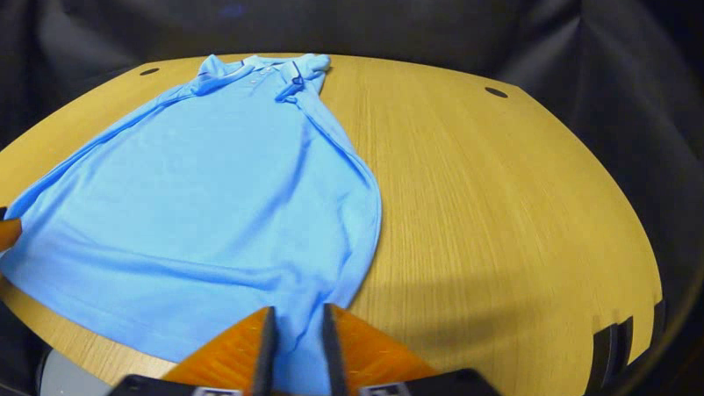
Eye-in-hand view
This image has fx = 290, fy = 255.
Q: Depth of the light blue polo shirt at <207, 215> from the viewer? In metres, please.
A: 0.20
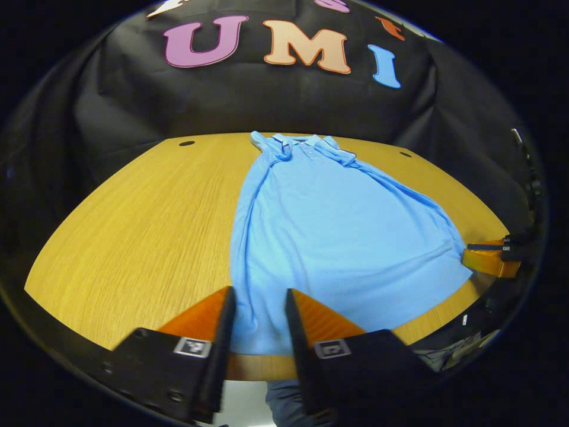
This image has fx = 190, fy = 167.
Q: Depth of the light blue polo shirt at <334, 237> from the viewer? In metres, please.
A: 0.21
